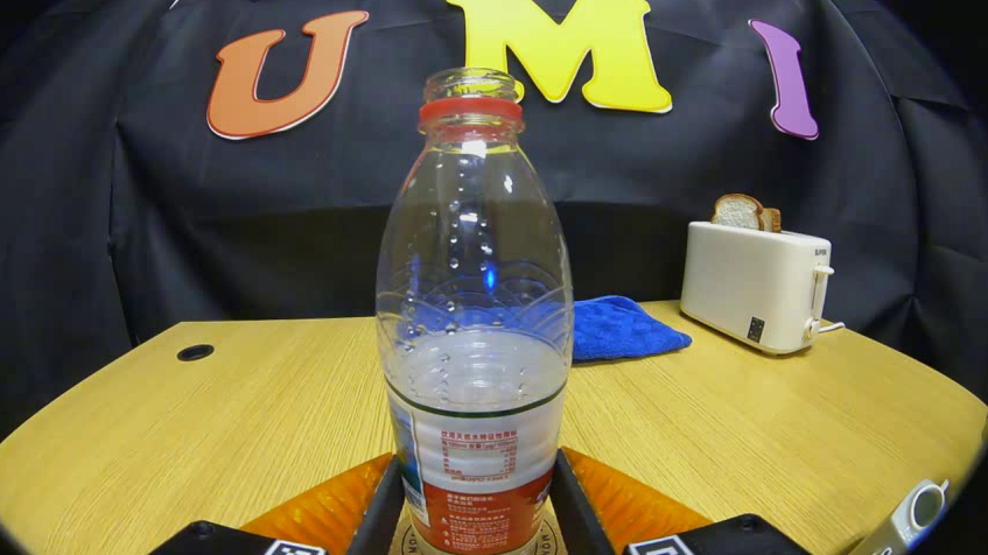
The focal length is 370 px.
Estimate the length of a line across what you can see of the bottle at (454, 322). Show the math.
Physical span ≈ 5.7 cm
Edge pixels: (378, 327), (573, 316)
Span in pixels = √((573 − 378)² + (327 − 316)²) = 195 px
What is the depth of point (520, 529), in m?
0.121
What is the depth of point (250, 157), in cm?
42.2
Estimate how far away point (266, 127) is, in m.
0.414
